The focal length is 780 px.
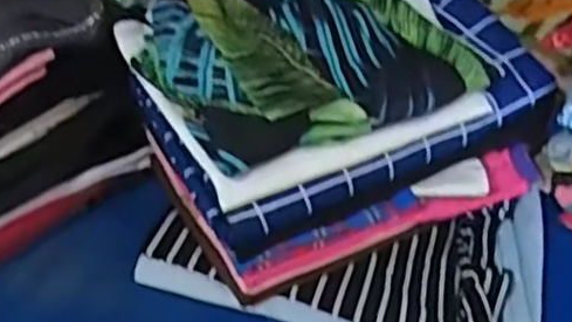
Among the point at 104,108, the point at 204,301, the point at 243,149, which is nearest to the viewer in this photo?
the point at 243,149

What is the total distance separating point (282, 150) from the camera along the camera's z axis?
1.835 feet

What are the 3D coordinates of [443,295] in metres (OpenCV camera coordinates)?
(0.126, 0.107, 0.627)

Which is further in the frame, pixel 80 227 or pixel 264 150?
pixel 80 227

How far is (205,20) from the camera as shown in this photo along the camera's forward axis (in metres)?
0.64

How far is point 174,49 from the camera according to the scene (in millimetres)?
610

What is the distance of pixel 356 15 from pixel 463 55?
0.312 feet

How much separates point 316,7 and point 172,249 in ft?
0.77

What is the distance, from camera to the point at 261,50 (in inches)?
23.99

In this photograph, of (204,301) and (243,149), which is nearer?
(243,149)

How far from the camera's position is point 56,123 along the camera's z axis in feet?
2.19

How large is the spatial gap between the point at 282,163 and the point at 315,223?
6.8cm

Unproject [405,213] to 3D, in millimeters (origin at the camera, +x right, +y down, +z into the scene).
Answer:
(98, 43, 646)

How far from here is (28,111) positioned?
0.64 m

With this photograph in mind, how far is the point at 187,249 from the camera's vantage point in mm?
657

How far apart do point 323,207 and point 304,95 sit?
0.284 ft

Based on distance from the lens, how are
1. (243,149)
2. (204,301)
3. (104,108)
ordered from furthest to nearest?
1. (104,108)
2. (204,301)
3. (243,149)

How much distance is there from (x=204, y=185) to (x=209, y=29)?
0.423ft

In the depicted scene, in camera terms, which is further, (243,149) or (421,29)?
(421,29)

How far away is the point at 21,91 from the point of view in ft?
2.07

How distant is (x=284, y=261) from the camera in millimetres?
611

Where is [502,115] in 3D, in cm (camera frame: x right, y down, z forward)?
(17.9, -3.8, 64.6)

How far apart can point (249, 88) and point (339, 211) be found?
0.395 feet
